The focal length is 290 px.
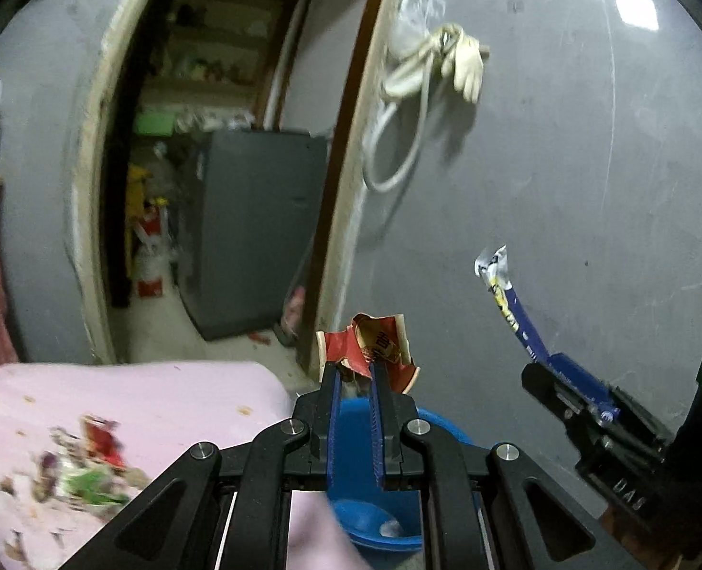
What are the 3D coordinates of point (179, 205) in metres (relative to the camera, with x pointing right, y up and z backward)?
(-0.821, 0.392, -1.200)

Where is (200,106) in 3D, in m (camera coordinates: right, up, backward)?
(-0.925, 1.112, -1.387)

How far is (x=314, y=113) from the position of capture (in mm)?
1228

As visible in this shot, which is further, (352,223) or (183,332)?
(183,332)

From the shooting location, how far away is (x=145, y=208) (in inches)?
47.53

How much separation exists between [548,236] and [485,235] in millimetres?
158

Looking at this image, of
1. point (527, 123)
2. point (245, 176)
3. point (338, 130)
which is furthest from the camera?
point (245, 176)

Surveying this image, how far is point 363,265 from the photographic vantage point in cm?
92.2

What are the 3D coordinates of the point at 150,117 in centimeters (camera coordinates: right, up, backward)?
(-108.8, 92.5, -111.8)

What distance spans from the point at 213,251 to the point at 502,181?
931 mm

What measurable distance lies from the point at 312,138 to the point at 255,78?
40.28 inches

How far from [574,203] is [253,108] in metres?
1.825

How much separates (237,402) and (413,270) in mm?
641

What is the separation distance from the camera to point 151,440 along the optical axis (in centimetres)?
18.9

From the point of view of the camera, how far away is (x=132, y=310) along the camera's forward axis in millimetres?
1156

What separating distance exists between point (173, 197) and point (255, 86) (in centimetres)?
92.7

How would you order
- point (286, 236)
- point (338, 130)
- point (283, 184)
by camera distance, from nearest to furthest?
point (338, 130)
point (283, 184)
point (286, 236)

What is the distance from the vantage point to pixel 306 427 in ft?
0.252

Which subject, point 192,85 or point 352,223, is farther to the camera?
point 192,85

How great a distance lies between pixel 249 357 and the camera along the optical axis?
1.096m

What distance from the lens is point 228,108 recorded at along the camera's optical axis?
59.21 inches

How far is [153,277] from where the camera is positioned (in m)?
1.282

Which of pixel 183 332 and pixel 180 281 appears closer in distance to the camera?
pixel 183 332
